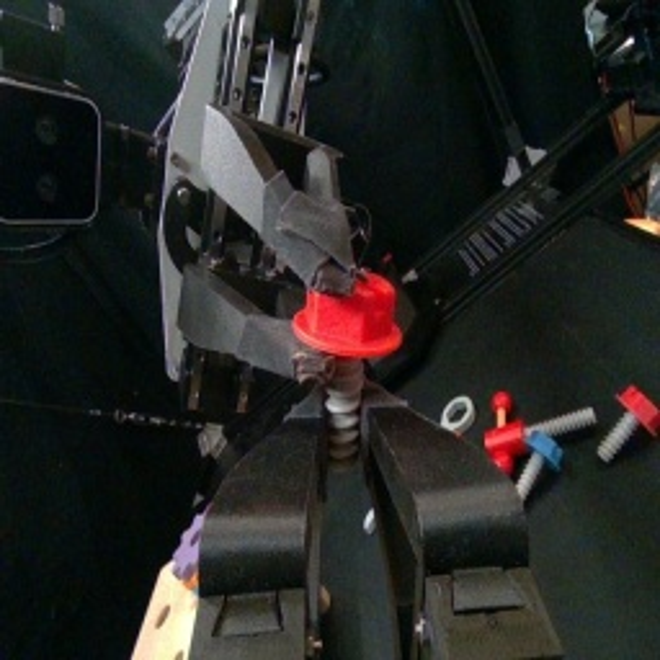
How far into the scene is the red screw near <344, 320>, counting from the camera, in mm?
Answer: Maybe 101 millimeters.
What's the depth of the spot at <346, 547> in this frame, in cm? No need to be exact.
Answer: I'd estimate 49 centimeters.
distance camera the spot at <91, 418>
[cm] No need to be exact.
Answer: It's roughly 67 centimeters from the lens.
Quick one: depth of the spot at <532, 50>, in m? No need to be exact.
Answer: Its depth is about 0.72 meters.
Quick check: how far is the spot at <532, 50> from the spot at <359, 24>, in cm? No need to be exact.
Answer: Estimated: 31 centimeters.
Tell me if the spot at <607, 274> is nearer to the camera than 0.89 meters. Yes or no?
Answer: Yes
